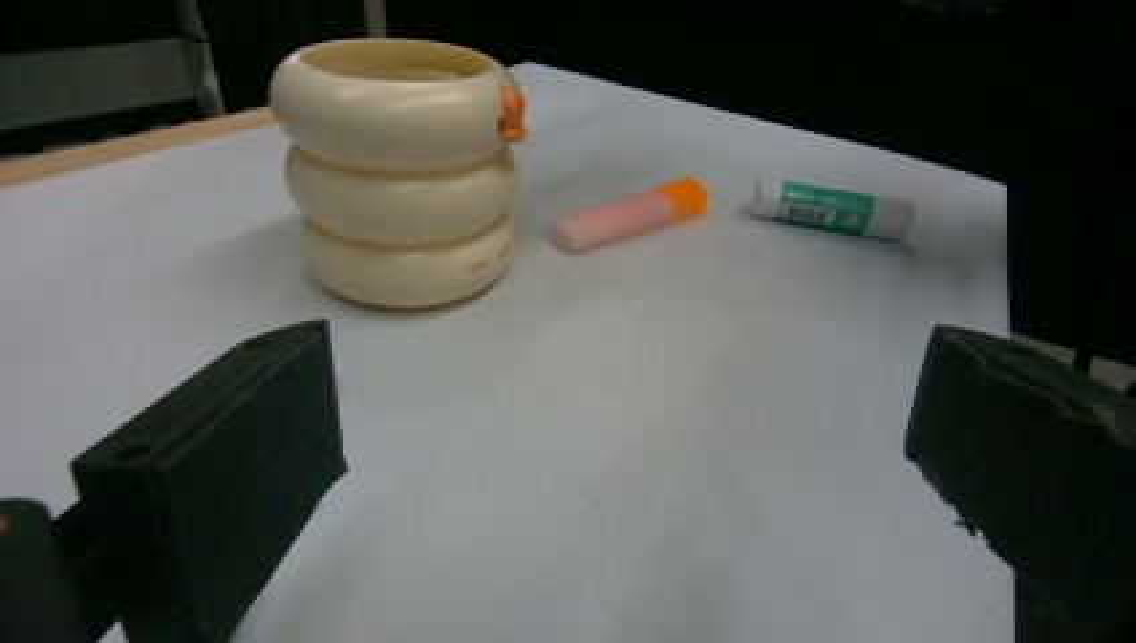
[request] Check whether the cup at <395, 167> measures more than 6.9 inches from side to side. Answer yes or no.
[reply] no
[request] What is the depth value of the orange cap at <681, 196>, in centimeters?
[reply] 36.8 centimeters
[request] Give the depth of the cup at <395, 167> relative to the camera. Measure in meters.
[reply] 0.223 meters
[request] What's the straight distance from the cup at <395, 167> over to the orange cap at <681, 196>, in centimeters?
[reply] 20.2 centimeters
